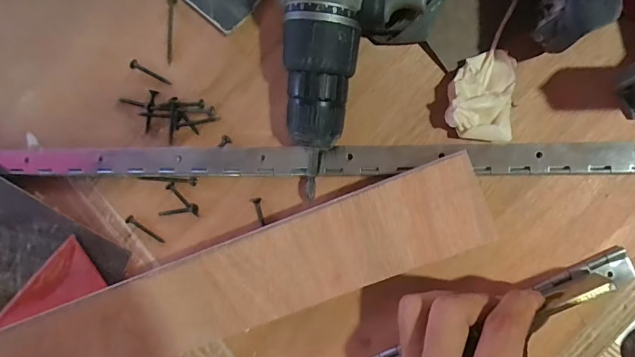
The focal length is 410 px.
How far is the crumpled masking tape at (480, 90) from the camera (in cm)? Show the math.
Opposite edges: (497, 49), (497, 142)
Actual size ≈ 6.2 cm
Size in pixels = 142 - 49 = 93 px
Distance from the camera = focal length · actual size / size in pixels = 410 · 6.2 / 93 = 27.3 cm
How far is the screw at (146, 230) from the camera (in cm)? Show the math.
Opposite edges: (125, 218), (165, 241)
Actual size ≈ 3.5 cm
Size in pixels = √((165 - 125)² + (241 - 218)²) = 46 px
Distance from the camera = focal length · actual size / size in pixels = 410 · 3.5 / 46 = 31.2 cm
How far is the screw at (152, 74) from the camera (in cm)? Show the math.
Opposite edges: (129, 63), (171, 82)
Actual size ≈ 3.5 cm
Size in pixels = √((171 - 129)² + (82 - 63)²) = 46 px
Distance from the camera = focal length · actual size / size in pixels = 410 · 3.5 / 46 = 31.2 cm
